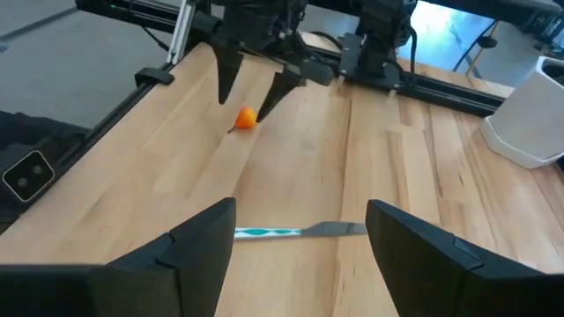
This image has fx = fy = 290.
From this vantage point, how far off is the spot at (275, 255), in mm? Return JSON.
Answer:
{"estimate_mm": 312}
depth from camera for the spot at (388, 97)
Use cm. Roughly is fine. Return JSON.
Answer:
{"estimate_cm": 58}
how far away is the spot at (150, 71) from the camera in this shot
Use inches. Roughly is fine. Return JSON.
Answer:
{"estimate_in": 19}
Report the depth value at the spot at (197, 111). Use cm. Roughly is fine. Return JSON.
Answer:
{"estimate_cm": 45}
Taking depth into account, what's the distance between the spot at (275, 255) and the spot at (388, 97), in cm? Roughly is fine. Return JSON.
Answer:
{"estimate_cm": 42}
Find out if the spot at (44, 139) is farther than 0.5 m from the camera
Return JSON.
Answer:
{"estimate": false}
